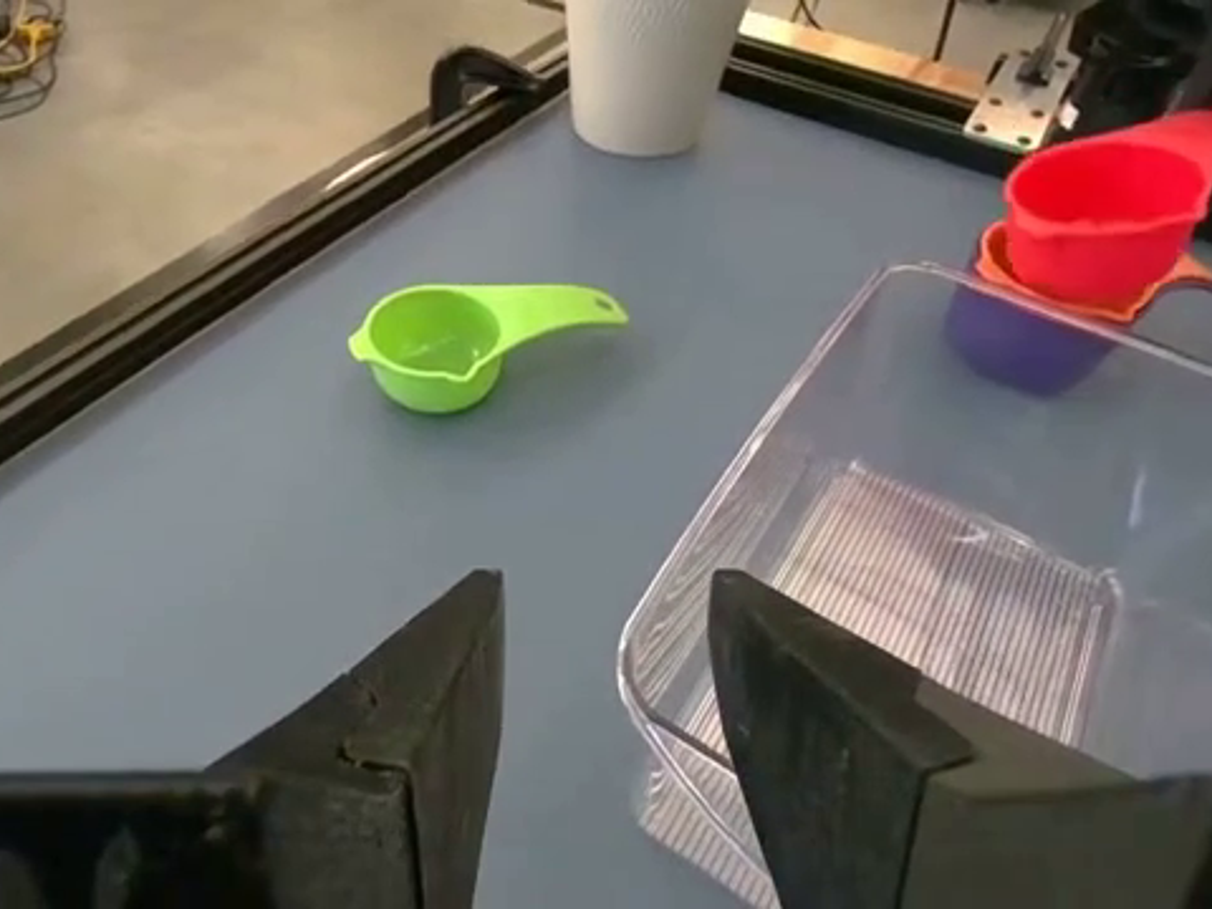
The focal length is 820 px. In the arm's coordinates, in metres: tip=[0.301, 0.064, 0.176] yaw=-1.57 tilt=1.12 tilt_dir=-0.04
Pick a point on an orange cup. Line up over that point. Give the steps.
Orange cup: at (1087, 273)
Where the gripper would land: below the picture
Offset right in the picture: about 0.232 m
Offset up in the picture: about 0.236 m
Picture right, in the arm's axes = (cos(yaw), sin(yaw)) = (cos(-1.57), sin(-1.57)) = (0.001, -1.000)
Picture up, in the arm's axes = (-sin(yaw), cos(yaw)) = (1.000, 0.001)
Move = offset right * picture right + offset up * picture up = 0.232 * (0.001, -1.000) + 0.236 * (1.000, 0.001) = (0.236, -0.232) m
New position = tip + move = (0.301, 0.064) + (0.236, -0.232) = (0.537, -0.168) m
Length of the move = sqrt(0.236^2 + (-0.232)^2) = 0.331 m
Lined up before the move (within 0.02 m)? 0.331 >= 0.02, so no
